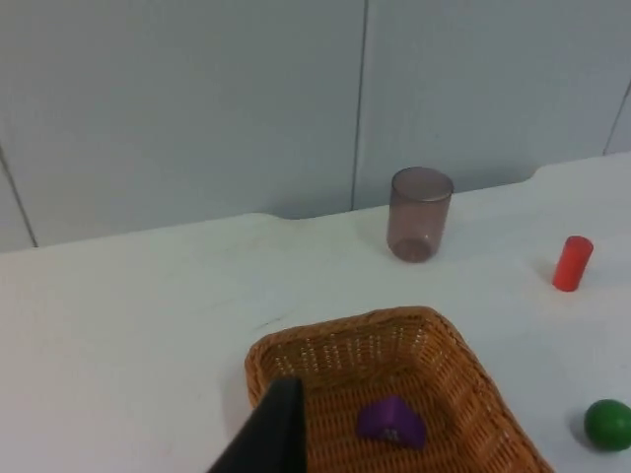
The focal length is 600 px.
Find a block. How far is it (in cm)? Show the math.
Position in the image: (391, 423)
Edges: (359, 412), (426, 428)
Size in the image = √((426 - 359)² + (428 - 412)²) = 69 px
Physical size ≈ 6.1 cm
Depth = focal length × physical size / size in the image = 600 × 6.1 / 69 = 53.0 cm
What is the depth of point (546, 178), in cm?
90.9
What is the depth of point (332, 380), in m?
0.586
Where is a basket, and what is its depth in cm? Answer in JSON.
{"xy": [340, 338], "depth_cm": 57.1}
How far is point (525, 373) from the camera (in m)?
0.616
